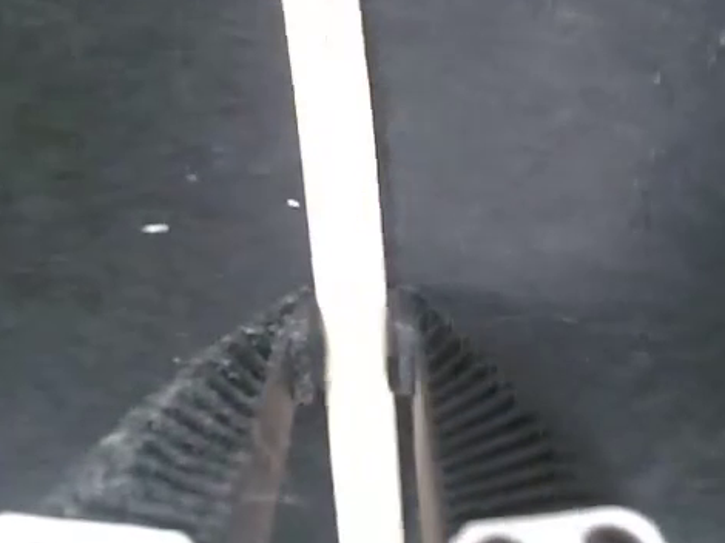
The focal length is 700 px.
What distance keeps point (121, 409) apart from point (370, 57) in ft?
0.25

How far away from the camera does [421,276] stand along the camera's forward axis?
0.375ft

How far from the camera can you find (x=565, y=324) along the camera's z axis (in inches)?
4.62

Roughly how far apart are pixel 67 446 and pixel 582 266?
0.321ft

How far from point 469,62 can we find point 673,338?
57 mm

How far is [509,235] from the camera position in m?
0.11

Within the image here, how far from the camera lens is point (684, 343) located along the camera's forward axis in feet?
0.38

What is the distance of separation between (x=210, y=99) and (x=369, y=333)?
0.151 ft

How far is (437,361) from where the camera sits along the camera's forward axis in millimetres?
108

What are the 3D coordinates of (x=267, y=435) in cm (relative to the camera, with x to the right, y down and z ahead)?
(-1.3, 2.3, 10.2)

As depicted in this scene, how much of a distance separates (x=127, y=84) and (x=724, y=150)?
0.295 ft

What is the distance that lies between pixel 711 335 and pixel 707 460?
2.5cm

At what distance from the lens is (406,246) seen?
4.45 inches

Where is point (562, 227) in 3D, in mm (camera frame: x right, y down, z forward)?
(31, -7, 110)

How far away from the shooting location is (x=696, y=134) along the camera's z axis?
0.334 feet

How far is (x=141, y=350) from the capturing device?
12.3 cm

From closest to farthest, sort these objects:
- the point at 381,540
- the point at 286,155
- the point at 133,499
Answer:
the point at 133,499 → the point at 286,155 → the point at 381,540

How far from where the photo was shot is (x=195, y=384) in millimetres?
104

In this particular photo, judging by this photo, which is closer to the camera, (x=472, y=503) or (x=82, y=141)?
(x=472, y=503)

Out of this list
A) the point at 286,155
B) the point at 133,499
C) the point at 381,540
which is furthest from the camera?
the point at 381,540

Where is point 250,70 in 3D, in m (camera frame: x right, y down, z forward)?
(-0.017, -0.030, 0.104)

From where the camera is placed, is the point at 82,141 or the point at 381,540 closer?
the point at 82,141
